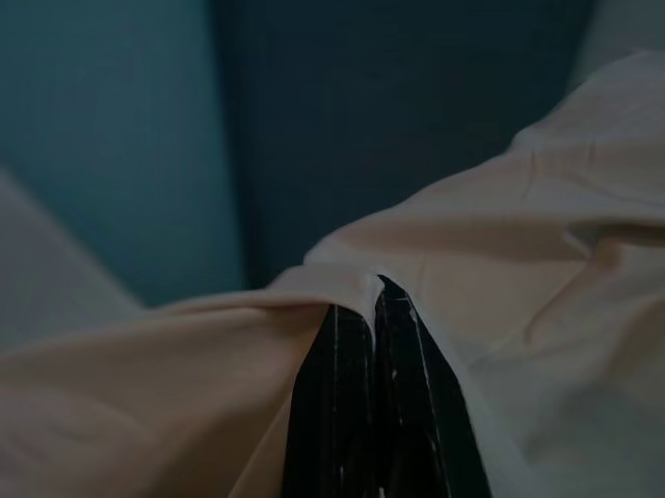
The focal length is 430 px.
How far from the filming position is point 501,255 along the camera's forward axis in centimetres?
14.7

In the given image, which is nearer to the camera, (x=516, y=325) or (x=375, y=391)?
(x=375, y=391)

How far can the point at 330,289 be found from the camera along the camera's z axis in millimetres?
102

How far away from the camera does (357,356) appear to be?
3.08 inches

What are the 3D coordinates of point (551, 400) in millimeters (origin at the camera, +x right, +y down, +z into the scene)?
(56, 40, 109)

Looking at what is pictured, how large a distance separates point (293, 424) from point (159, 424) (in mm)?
68

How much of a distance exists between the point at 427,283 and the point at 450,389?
0.260 feet

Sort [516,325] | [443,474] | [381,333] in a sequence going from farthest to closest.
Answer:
[516,325] → [381,333] → [443,474]

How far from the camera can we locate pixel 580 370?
115mm

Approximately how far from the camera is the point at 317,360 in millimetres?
77

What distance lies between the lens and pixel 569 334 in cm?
12.4

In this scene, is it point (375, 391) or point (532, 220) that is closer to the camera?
point (375, 391)

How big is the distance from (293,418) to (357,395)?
0.011m

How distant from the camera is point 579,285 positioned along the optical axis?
13.5 cm

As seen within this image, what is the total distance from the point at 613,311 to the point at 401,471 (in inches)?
3.80

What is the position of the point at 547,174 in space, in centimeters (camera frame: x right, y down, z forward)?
(8.3, -2.9, 16.6)

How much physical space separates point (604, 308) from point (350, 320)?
0.087 metres

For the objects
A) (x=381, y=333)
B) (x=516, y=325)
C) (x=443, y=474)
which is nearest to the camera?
(x=443, y=474)

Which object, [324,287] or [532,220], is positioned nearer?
[324,287]

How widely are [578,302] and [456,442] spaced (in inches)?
3.48

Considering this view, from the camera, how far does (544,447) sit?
9.9 cm

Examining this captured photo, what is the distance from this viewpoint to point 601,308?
12.7cm

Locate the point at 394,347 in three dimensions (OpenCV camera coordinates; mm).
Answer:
(11, 19, 80)
